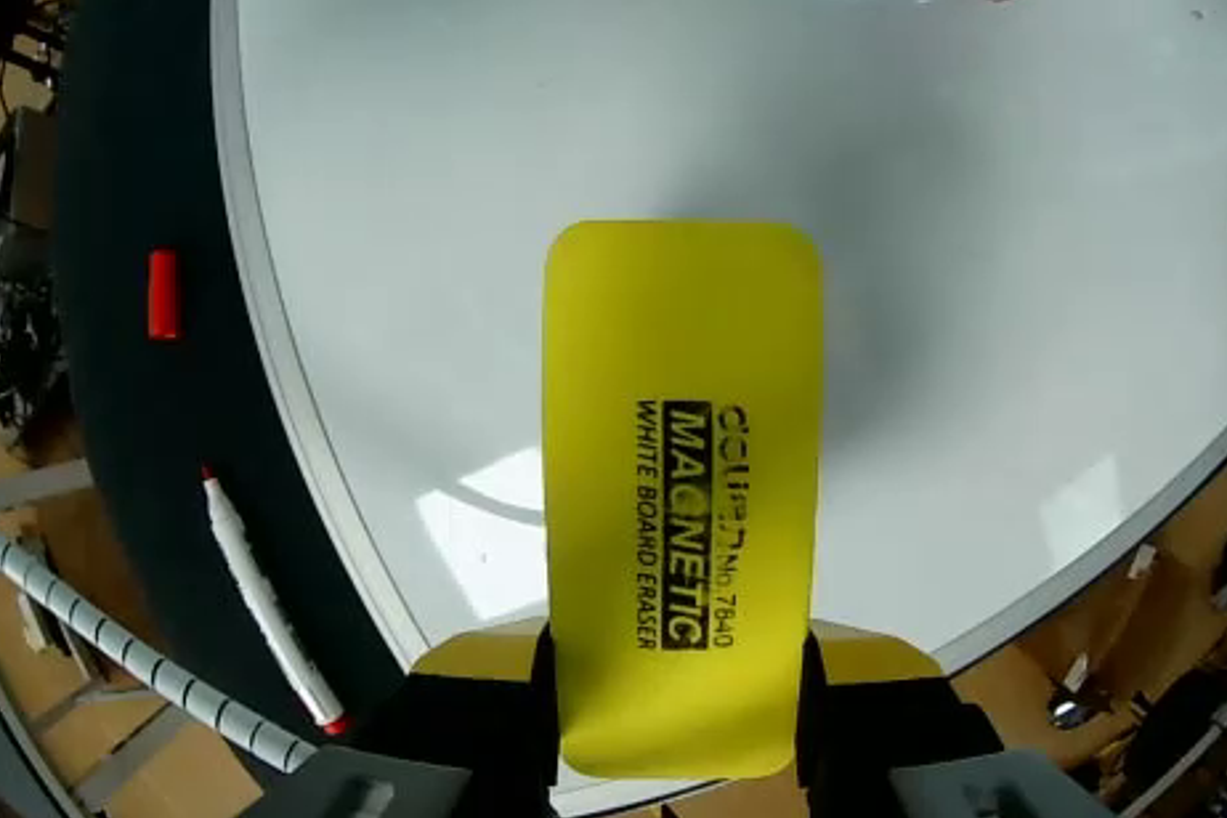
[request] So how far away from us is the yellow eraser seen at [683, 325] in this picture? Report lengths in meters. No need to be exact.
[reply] Its depth is about 0.09 m.
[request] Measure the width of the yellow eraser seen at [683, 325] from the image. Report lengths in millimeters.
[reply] Roughly 43 mm.
